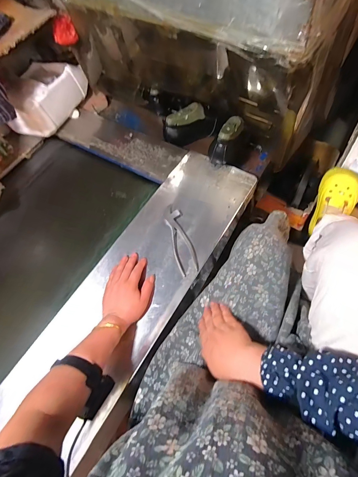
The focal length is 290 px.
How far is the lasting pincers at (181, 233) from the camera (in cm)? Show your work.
Endpoints: (176, 208), (196, 270)
True span ≈ 15.9 cm
Span in pixels = √((196 - 176)² + (270 - 208)²) = 65 px
Depth = focal length · true span / span in pixels = 290 · 15.9 / 65 = 70.9 cm
